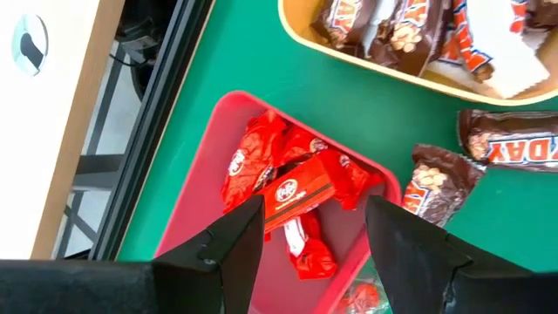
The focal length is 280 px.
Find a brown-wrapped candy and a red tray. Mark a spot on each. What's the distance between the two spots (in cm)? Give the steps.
Brown-wrapped candy: pixel (508, 139), depth ~ 16.0 cm
Red tray: pixel (283, 295), depth ~ 24.7 cm
Gap in the image plane ~ 18.3 cm
Depth gap = 24.7 - 16.0 = 8.7 cm
Distance = sqrt(gap in the image plane**2 + depth gap**2) = sqrt(18.3**2 + 8.7**2) = 20.3 cm
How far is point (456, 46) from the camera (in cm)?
16.4
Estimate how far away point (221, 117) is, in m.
0.192
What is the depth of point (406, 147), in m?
0.201
